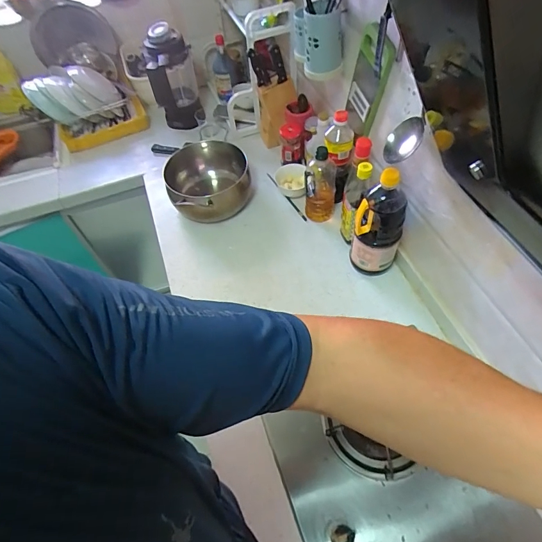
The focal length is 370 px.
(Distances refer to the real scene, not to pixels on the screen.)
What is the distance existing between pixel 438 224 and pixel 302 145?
52.8 centimetres

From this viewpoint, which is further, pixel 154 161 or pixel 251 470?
pixel 154 161

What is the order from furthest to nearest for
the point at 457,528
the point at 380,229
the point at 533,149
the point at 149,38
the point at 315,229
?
the point at 149,38 > the point at 315,229 > the point at 380,229 > the point at 457,528 > the point at 533,149

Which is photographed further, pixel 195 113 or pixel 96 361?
pixel 195 113

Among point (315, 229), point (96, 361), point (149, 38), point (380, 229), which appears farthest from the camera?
point (149, 38)

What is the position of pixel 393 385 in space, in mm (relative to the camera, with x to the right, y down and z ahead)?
(88, 82, 267)

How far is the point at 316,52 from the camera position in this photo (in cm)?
92.8

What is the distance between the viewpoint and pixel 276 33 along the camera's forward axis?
106.7cm

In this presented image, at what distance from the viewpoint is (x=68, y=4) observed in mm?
1415

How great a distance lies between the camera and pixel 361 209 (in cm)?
82.8

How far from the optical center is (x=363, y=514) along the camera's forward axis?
66.5 centimetres

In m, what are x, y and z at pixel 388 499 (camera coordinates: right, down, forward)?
(0.212, 0.412, 0.671)

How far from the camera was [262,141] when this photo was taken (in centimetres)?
130.5

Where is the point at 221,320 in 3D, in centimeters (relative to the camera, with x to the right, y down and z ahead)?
(-3.6, 3.6, 27.1)

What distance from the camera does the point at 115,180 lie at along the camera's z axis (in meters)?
1.244

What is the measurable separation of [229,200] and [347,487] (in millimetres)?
748

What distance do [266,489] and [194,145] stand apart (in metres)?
0.942

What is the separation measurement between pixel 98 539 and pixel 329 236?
0.890 meters

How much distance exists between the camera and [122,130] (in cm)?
137.9

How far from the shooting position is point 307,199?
1.046 m

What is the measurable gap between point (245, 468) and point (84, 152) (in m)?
1.160

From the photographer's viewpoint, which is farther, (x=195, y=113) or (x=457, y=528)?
(x=195, y=113)

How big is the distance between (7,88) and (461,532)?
1.956 metres
